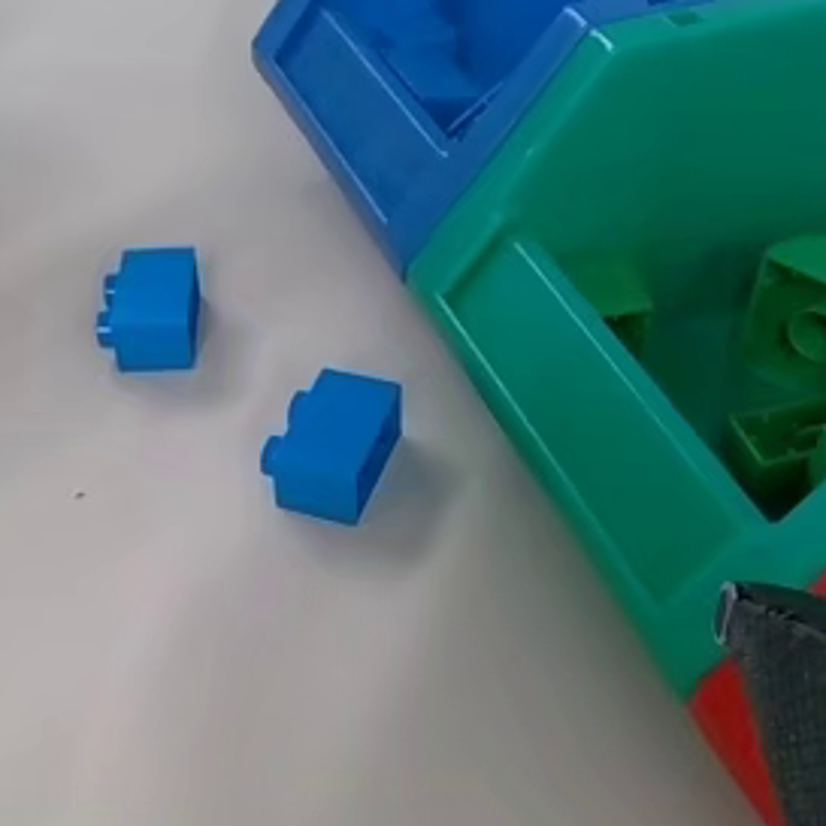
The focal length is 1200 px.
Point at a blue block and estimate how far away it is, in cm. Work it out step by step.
Position in the image: (340, 425)
Endpoints: (299, 509), (363, 376)
Size in the image = sqrt((363 - 299)^2 + (509 - 376)^2) = 148 px
Actual size ≈ 3.3 cm
Distance = focal length * actual size / size in the image = 1200 * 3.3 / 148 = 26.8 cm
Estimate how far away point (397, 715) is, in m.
0.225
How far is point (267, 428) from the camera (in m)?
0.286
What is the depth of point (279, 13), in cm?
33.4
